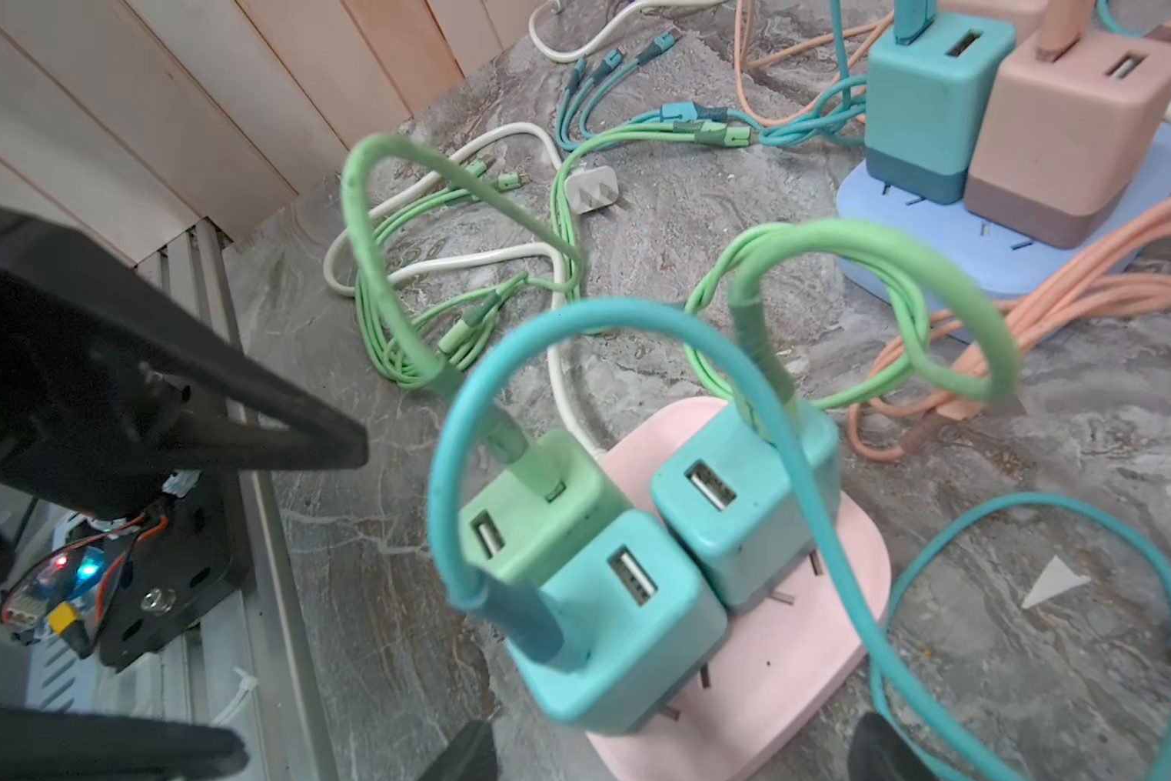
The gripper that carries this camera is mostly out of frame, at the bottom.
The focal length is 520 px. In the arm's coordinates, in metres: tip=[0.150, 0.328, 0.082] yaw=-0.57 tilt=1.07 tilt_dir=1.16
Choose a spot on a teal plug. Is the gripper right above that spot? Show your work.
Teal plug: at (930, 81)
Spot straight below the gripper: (697, 759)
Error right in the picture ≈ 0.093 m
Error up in the picture ≈ 0.170 m
Picture right, in the arm's axes = (cos(yaw), sin(yaw)) = (cos(-0.57), sin(-0.57)) = (0.842, -0.540)
Picture up, in the arm's axes = (-sin(yaw), cos(yaw)) = (0.540, 0.842)
Move = error right × picture right + error up × picture up = 0.093 × (0.842, -0.540) + 0.170 × (0.540, 0.842) = (0.170, 0.093) m
Target = tip + move = (0.150, 0.328) + (0.170, 0.093) = (0.320, 0.421) m
Length of the move = √(0.170² + 0.093²) = 0.194 m
Lined up (within 0.02 m)? 0.194 ≥ 0.02, so no
